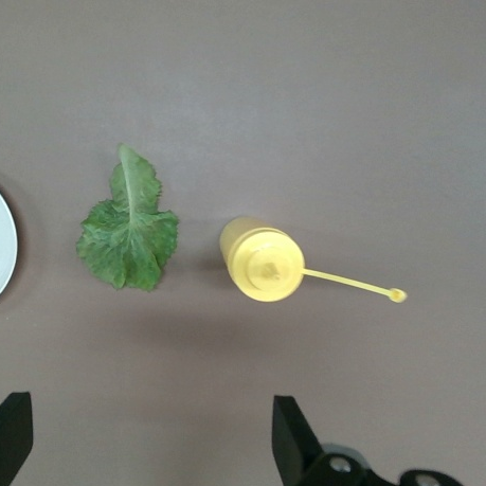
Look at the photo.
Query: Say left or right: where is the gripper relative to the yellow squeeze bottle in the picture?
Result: left
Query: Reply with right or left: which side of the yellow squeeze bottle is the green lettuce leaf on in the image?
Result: left
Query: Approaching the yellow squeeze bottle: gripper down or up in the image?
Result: up
